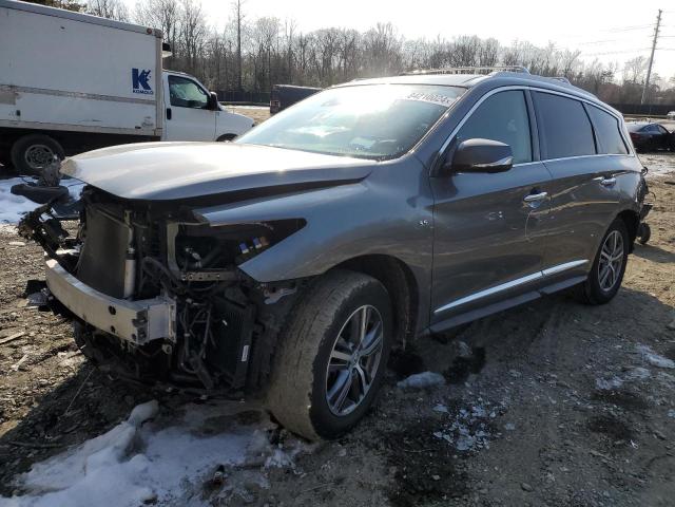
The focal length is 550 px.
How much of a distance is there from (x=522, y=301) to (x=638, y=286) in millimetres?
2793

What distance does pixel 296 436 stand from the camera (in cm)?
282

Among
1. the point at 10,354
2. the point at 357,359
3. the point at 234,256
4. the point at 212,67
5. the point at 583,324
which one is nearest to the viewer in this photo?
the point at 234,256

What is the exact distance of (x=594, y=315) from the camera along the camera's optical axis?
4934mm

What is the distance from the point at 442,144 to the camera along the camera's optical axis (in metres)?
3.12

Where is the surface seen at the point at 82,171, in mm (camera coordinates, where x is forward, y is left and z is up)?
(2721, 1251, 401)

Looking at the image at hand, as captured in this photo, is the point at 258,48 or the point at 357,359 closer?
the point at 357,359

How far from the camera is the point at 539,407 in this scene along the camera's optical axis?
3.33m

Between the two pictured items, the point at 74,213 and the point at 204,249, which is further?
the point at 74,213

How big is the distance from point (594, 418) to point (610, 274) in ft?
7.60

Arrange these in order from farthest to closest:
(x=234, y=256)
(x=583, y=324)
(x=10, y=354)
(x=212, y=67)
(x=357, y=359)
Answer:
(x=212, y=67) → (x=583, y=324) → (x=10, y=354) → (x=357, y=359) → (x=234, y=256)

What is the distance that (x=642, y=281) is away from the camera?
6.10 meters

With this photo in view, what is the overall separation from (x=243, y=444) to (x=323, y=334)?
2.43 ft

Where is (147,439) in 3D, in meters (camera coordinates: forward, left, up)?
(2.73, 0.94, -0.92)

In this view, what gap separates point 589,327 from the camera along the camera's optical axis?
4.63 m

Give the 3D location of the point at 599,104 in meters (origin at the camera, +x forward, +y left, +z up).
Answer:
(4.96, -2.35, 1.34)

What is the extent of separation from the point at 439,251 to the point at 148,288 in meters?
1.54

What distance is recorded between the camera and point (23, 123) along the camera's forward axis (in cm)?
968

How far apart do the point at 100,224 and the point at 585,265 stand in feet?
12.3

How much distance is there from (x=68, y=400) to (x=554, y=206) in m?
3.35

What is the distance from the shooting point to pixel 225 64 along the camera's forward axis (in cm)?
7150

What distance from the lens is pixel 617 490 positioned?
8.64 ft

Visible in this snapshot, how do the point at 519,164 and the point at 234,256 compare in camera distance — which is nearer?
the point at 234,256
